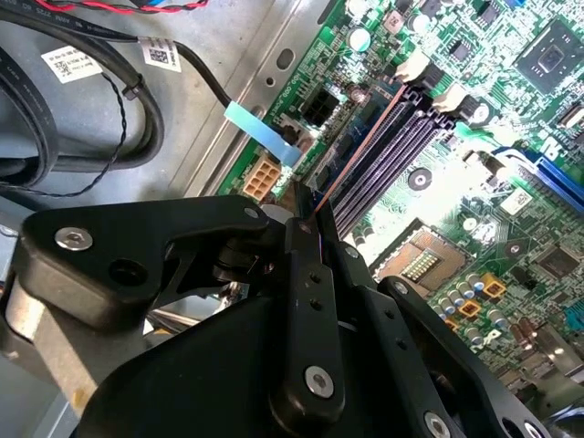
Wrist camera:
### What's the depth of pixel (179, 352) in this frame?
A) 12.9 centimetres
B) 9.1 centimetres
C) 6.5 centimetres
C

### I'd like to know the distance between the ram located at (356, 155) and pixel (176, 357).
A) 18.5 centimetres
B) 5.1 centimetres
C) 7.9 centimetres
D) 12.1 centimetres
D

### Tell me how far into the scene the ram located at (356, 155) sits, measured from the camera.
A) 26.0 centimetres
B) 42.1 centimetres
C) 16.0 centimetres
C

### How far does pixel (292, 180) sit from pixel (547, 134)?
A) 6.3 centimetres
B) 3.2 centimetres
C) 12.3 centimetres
C

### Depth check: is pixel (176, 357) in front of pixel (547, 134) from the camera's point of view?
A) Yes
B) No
A

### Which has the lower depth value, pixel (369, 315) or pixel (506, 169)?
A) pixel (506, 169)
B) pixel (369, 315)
B

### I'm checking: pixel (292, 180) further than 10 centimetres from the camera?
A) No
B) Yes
B

